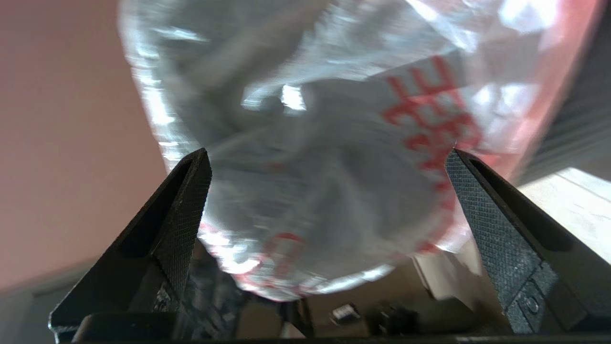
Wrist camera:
* **farther from camera (the point at (33, 100) vs the point at (458, 327)):** The point at (33, 100)
* **real distance the point at (33, 100) to the point at (458, 327):** 40.4 in
* **3D dist the point at (21, 266) to the point at (56, 151):** 10.7 in
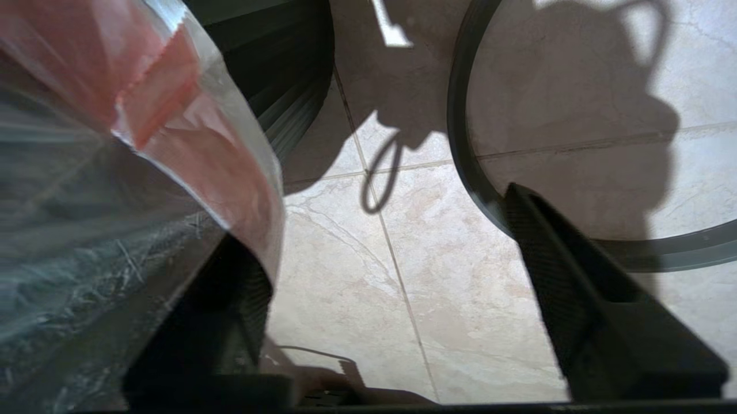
* **farther from camera (the point at (375, 167) vs the point at (557, 123)):** The point at (375, 167)
* **real distance the point at (401, 135) to the point at (557, 123):** 4.4 in
* **3D dist the point at (614, 169) to the point at (297, 240):** 10.9 in
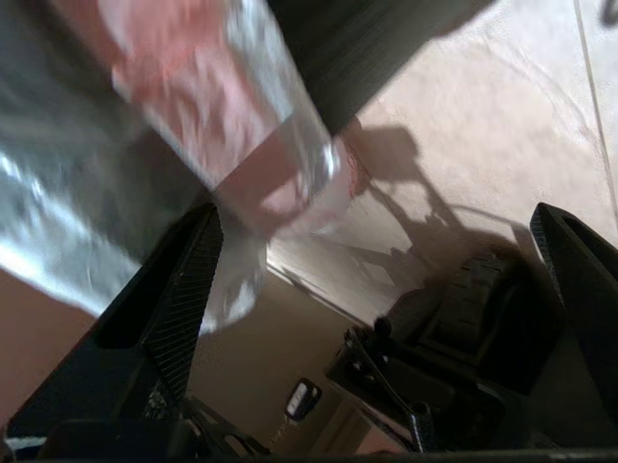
* **farther from camera (the point at (398, 418) vs the point at (551, 35)):** The point at (398, 418)
* **real distance the point at (373, 376) to the point at (438, 402):** 3.4 in
* **3D dist the point at (551, 35) to the point at (449, 82):** 3.9 in
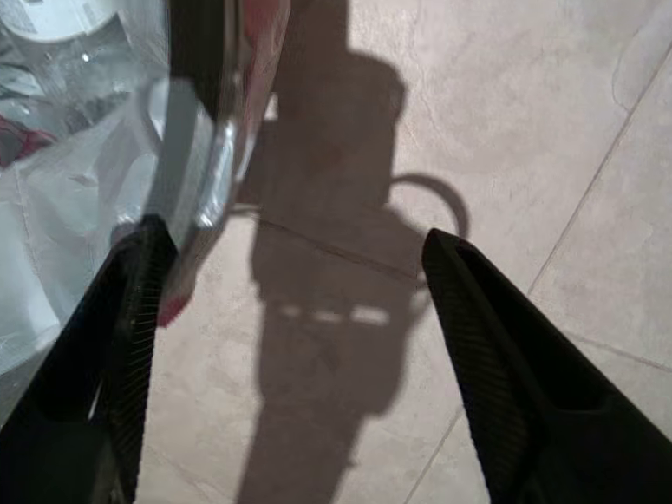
* **real distance the point at (427, 168) to the point at (306, 379):** 7.6 in
* **3D dist the point at (372, 140) to the point at (608, 62):** 6.1 in
